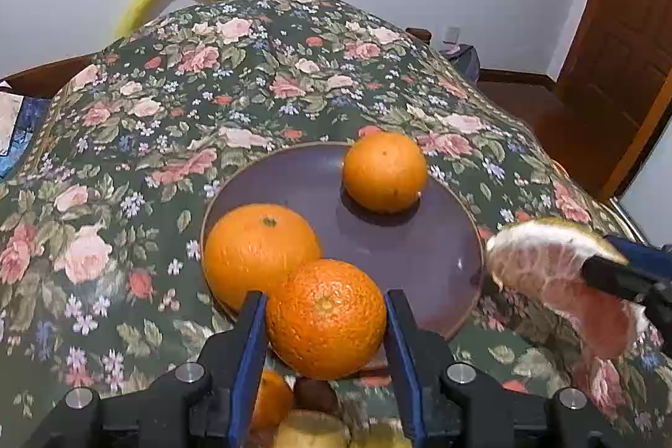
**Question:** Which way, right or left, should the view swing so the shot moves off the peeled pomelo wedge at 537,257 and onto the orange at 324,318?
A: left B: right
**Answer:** A

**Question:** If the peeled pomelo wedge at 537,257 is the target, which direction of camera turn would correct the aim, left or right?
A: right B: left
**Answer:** A

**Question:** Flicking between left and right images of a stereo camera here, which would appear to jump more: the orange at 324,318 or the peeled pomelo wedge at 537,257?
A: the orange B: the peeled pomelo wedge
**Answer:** A

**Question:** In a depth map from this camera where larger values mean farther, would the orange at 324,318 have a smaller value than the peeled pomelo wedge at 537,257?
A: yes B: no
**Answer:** A

